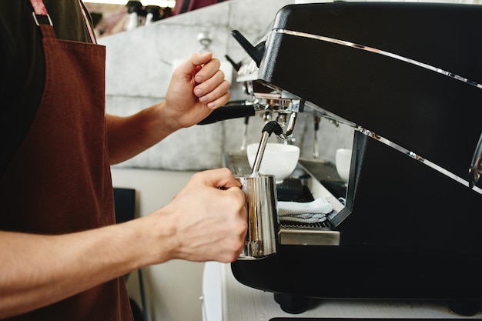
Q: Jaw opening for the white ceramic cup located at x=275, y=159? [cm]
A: Looks like 10.4 cm.
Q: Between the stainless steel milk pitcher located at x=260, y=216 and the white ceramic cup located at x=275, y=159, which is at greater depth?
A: The white ceramic cup is the farther one.
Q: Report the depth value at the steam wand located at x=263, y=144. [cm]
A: The camera is 82.1 cm from the steam wand located at x=263, y=144.
